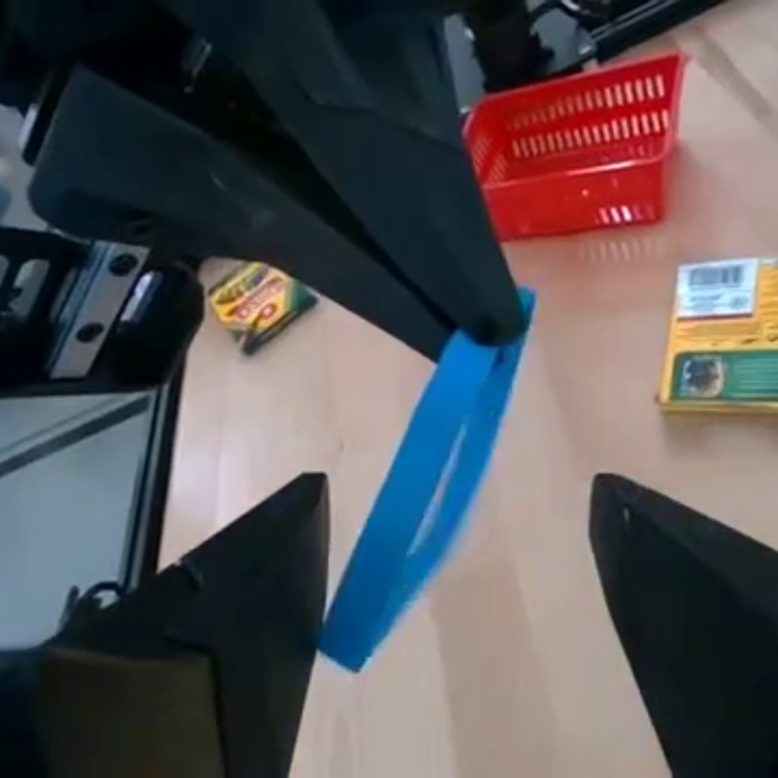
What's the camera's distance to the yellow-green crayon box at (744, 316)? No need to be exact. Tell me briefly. The yellow-green crayon box at (744, 316) sits about 37 centimeters away.
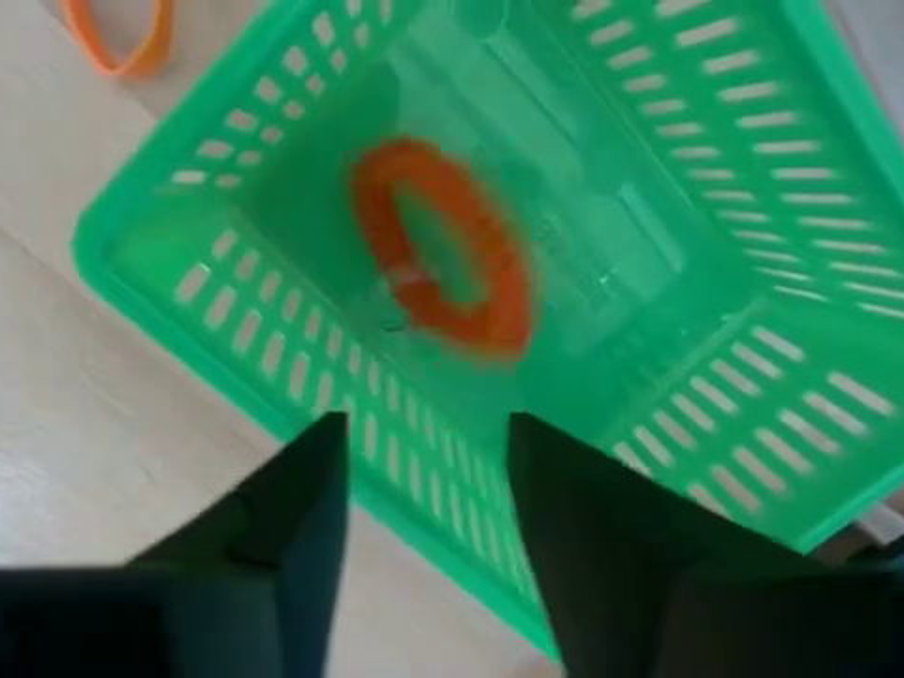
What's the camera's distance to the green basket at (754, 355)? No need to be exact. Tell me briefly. The green basket sits about 16 centimeters away.
